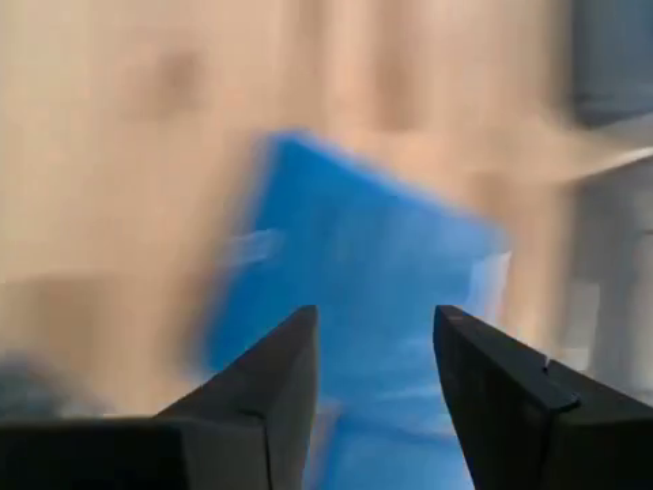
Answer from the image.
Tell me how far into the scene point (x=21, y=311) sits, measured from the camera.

198 millimeters

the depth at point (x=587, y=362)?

364 millimeters

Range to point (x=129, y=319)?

217 millimeters

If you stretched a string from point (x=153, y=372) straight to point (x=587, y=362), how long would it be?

340 millimeters

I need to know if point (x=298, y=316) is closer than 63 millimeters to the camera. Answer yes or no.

no

